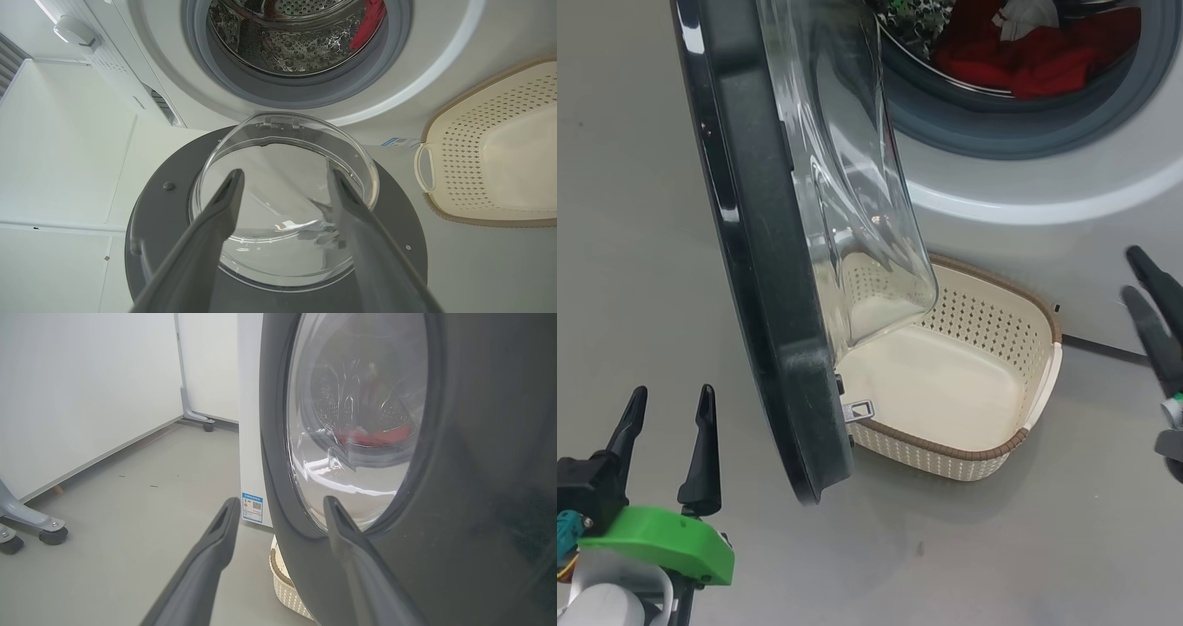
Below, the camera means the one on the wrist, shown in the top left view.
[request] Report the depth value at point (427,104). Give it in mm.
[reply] 409 mm
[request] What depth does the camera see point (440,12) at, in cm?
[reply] 25.8 cm
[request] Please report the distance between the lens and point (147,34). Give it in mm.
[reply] 265 mm
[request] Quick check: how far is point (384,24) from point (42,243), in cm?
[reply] 97.9 cm
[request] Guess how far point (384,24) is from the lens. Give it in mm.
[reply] 300 mm
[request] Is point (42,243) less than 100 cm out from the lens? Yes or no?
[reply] yes
